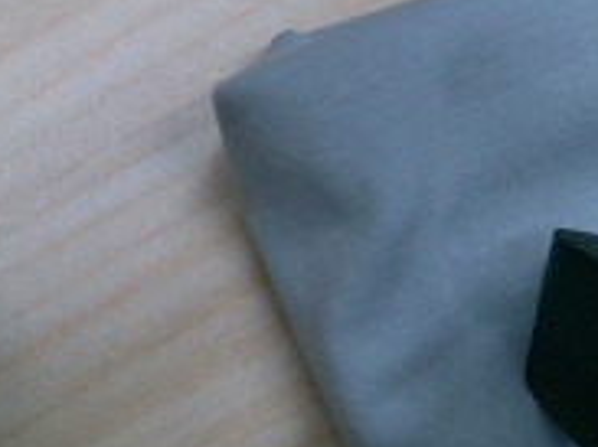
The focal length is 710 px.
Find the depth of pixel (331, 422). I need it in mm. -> 101 millimeters
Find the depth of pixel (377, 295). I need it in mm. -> 93 millimeters
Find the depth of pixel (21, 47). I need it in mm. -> 109 millimeters
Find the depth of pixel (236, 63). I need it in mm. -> 117 millimeters
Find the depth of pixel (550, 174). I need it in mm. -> 103 millimeters
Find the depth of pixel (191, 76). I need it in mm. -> 114 millimeters
